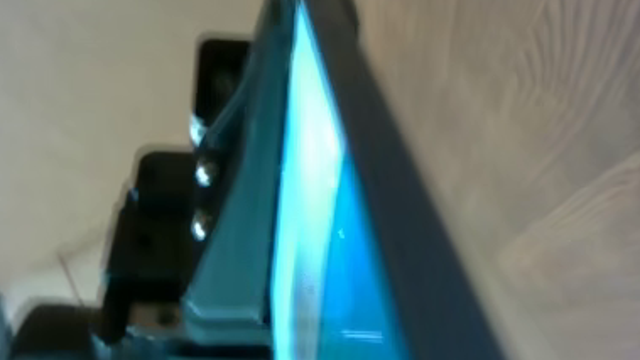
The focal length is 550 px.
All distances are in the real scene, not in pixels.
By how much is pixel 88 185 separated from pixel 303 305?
2.445 ft

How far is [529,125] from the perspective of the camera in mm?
554

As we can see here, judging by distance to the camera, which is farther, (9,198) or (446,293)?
(9,198)

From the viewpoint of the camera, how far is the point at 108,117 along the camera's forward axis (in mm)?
665

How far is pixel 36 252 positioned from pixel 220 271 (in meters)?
0.850

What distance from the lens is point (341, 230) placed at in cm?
7.7

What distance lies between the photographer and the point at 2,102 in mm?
546

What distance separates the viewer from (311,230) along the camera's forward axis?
9.6cm

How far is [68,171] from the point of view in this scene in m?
0.716

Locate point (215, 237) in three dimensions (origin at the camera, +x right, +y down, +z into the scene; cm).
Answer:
(-2.6, 1.4, 13.6)

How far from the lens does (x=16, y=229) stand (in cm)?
76.5

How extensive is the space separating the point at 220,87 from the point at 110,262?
0.260 feet

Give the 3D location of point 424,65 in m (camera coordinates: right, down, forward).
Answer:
(0.133, -0.147, 0.702)

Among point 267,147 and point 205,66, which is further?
point 205,66

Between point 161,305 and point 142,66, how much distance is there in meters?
0.515

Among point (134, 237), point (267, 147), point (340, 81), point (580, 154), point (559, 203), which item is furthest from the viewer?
point (559, 203)

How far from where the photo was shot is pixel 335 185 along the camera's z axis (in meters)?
0.080

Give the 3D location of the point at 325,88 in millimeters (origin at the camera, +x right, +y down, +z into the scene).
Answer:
(1, -14, 86)

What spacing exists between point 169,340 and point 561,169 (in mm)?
482

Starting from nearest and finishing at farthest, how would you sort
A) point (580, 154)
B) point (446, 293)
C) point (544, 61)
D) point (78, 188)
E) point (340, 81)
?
1. point (446, 293)
2. point (340, 81)
3. point (544, 61)
4. point (580, 154)
5. point (78, 188)

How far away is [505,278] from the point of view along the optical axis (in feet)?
3.003

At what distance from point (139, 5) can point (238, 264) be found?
47.5cm
